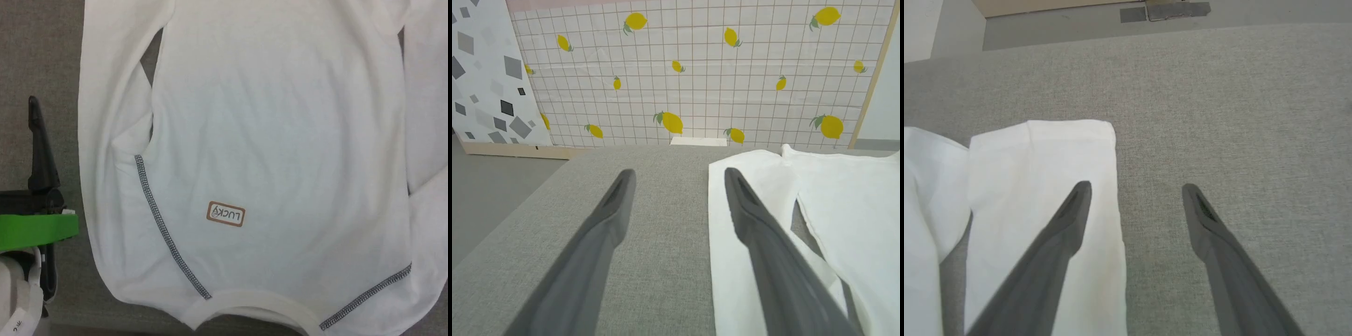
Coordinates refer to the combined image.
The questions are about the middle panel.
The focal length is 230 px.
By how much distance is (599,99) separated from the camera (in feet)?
2.935

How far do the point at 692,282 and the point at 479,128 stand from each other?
1.322m

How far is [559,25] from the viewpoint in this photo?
0.763m

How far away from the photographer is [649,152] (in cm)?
40.0

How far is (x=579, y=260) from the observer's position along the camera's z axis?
67 mm

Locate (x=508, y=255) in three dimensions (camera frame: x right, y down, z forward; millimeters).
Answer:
(-173, 91, 233)

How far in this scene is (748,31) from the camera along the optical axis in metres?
0.702

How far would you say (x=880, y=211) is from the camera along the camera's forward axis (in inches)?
9.26

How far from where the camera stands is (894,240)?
8.08 inches

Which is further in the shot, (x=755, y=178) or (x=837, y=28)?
(x=837, y=28)

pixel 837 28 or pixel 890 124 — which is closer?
pixel 837 28

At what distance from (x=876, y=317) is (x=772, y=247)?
0.500 feet

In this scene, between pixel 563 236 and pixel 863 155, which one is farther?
pixel 863 155

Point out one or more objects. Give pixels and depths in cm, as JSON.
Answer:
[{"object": "lemon-print grid screen", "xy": [702, 70], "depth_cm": 78.2}, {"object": "speckled panel", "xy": [469, 70], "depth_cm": 89.7}, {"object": "grey fabric table", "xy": [655, 261], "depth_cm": 21.5}]

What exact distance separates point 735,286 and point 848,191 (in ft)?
0.601

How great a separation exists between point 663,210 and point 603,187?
0.344 feet

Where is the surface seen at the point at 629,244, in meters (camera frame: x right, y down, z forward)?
(-0.047, 0.076, 0.234)

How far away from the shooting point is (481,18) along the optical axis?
2.556ft
